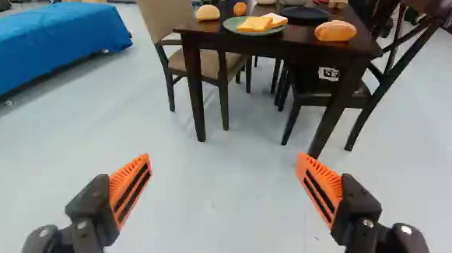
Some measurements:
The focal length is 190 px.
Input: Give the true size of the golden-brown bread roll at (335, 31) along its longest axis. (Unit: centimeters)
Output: about 13.5 centimeters
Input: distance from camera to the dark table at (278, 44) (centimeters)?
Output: about 66.6 centimeters
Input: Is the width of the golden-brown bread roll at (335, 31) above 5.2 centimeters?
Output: yes
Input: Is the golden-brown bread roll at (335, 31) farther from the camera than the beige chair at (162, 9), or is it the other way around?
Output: the beige chair
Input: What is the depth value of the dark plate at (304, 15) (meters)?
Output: about 0.899 meters
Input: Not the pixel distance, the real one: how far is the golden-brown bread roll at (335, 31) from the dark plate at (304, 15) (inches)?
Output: about 14.0 inches
